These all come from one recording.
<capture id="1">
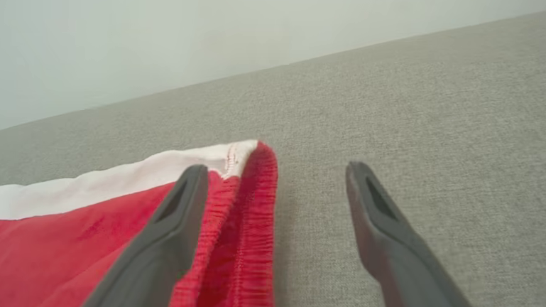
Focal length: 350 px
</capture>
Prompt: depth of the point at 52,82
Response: 27.1 inches

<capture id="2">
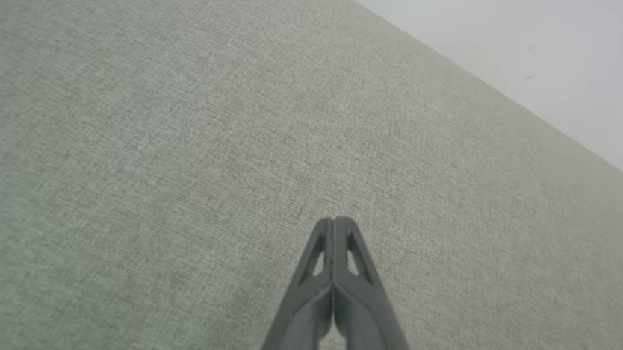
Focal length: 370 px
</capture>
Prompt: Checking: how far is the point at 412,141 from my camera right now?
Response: 9.4 inches

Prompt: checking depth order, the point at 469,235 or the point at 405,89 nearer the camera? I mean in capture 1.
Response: the point at 469,235

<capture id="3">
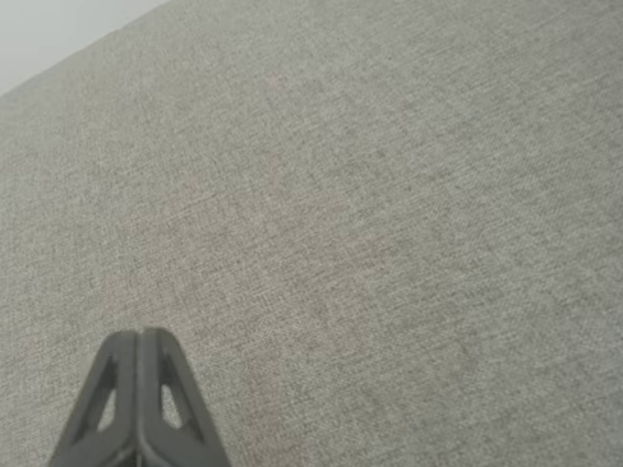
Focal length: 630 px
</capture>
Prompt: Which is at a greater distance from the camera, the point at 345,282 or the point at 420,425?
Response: the point at 345,282

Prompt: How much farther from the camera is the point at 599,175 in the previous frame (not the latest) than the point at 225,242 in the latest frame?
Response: 6.6 inches

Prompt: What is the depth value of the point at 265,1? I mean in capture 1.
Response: 21.5 inches

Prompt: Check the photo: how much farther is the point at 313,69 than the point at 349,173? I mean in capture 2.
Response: 2.0 inches

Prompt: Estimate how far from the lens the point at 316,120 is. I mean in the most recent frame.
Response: 9.2 inches

